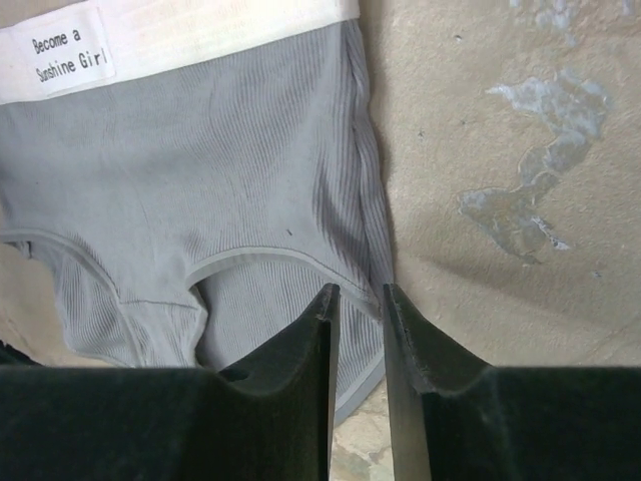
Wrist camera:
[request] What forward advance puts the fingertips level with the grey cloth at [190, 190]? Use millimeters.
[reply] 72 mm.
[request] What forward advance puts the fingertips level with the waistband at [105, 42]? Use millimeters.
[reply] 114 mm.
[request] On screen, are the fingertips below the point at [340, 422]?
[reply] No.
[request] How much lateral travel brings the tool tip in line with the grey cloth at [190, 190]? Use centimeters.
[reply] 8.3 cm to the left.
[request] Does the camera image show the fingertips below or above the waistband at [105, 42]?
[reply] Below.
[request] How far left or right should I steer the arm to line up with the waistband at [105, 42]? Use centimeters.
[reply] 11.7 cm to the left.
